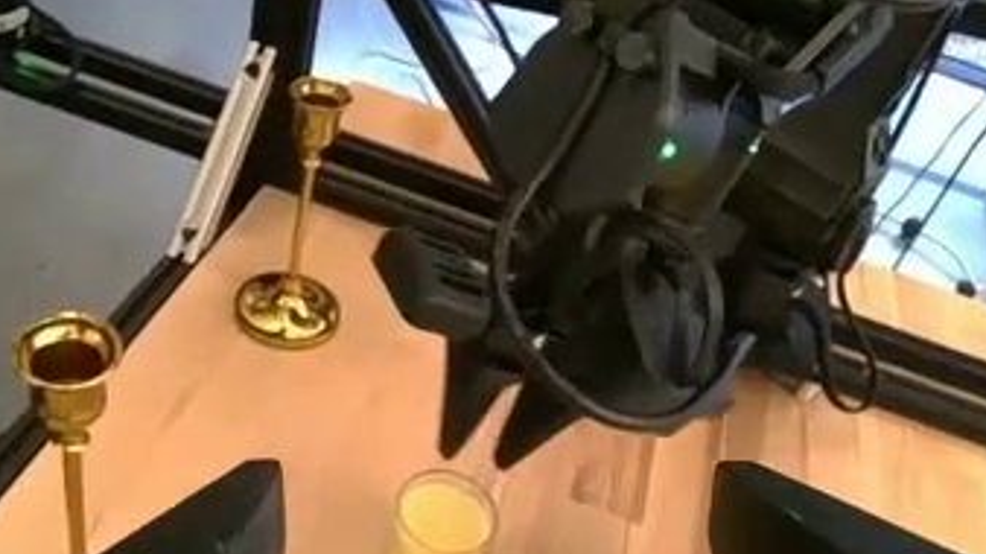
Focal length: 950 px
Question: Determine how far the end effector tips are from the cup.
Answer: The separation between the fingertips and the cup measures 36.8cm.

